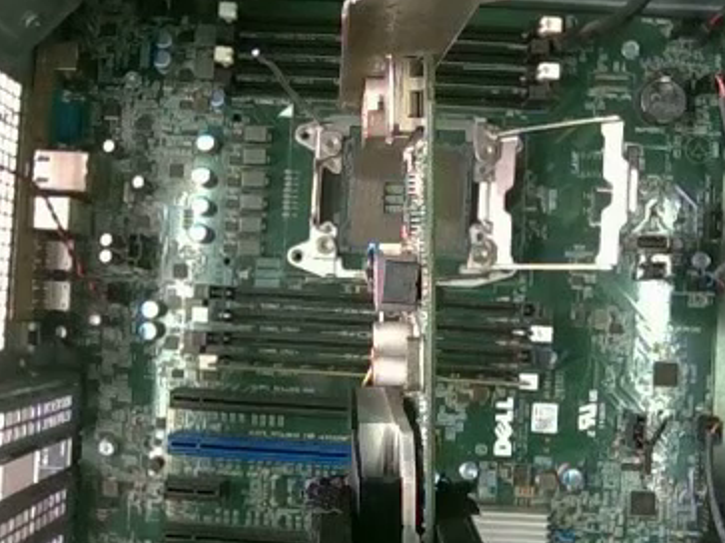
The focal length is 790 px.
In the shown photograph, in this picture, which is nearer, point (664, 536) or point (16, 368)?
point (16, 368)

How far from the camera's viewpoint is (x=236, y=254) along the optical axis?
358 mm

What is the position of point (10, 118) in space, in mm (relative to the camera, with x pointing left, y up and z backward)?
(144, 62, -318)

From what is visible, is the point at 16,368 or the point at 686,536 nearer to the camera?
the point at 16,368

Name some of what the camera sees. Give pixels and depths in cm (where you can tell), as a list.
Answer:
- motherboard (592, 370): 35.2 cm
- open CPU socket (504, 198): 34.6 cm
- gpu (392, 390)

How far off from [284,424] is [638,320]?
16.5cm

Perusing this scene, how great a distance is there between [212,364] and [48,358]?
0.245 ft

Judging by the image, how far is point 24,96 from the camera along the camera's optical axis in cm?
33.1

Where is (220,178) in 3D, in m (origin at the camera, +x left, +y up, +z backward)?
(0.065, 0.042, -0.360)

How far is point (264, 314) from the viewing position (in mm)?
354

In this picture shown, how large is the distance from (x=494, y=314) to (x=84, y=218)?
188mm

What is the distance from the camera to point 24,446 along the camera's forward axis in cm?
30.2

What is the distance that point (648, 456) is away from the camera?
348 millimetres

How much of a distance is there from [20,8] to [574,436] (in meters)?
0.286

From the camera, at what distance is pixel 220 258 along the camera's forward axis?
1.177 ft

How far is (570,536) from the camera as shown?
34.8cm

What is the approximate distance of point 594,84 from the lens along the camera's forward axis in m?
0.358
